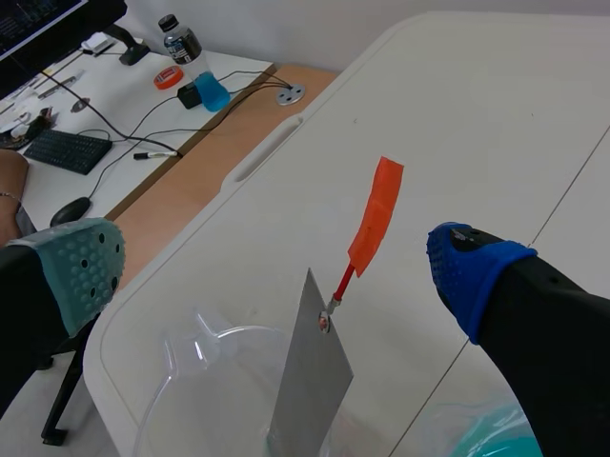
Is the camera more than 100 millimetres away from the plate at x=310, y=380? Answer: Yes
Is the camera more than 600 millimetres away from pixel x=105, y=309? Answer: No
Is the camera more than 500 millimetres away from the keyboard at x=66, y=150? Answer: Yes
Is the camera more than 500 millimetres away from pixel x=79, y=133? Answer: Yes
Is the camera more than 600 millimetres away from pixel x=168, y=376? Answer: No
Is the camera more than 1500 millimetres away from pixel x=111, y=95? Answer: No
